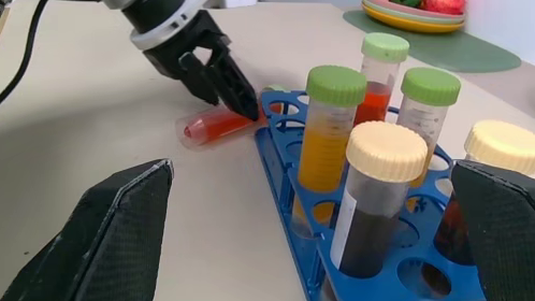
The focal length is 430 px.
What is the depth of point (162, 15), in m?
0.312
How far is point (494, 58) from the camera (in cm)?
69.8
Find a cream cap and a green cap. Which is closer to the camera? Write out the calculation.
Cream cap: pixel (388, 152), depth ≈ 17.9 cm
Green cap: pixel (335, 85), depth ≈ 23.7 cm
Compare the depths: 17.9 < 23.7
Closer: cream cap
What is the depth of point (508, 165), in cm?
19.5
